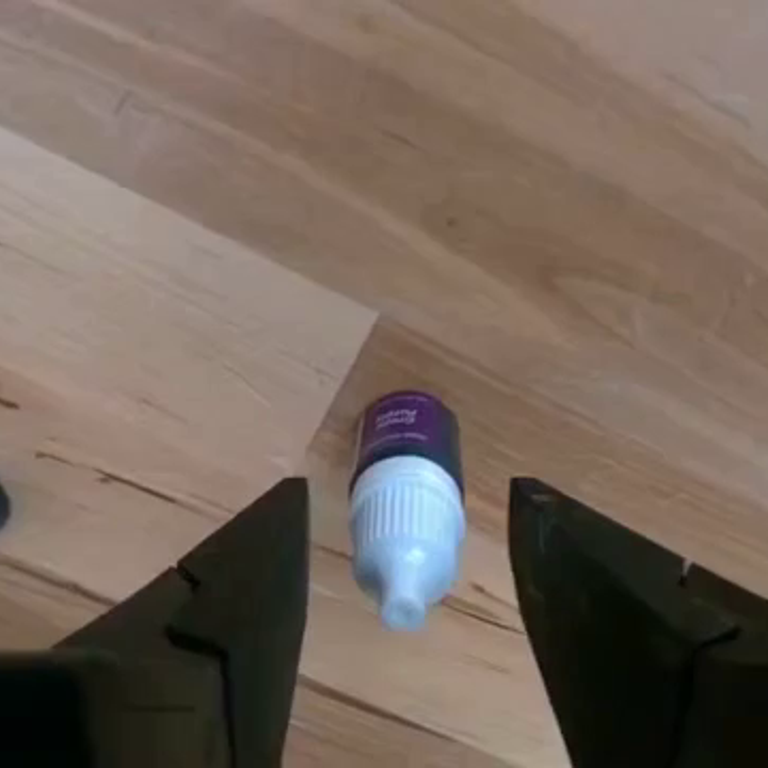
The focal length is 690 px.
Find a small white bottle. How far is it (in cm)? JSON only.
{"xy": [408, 523], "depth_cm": 9.7}
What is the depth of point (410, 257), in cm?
11.7
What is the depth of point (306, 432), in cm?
13.3
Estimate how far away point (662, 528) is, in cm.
13.3
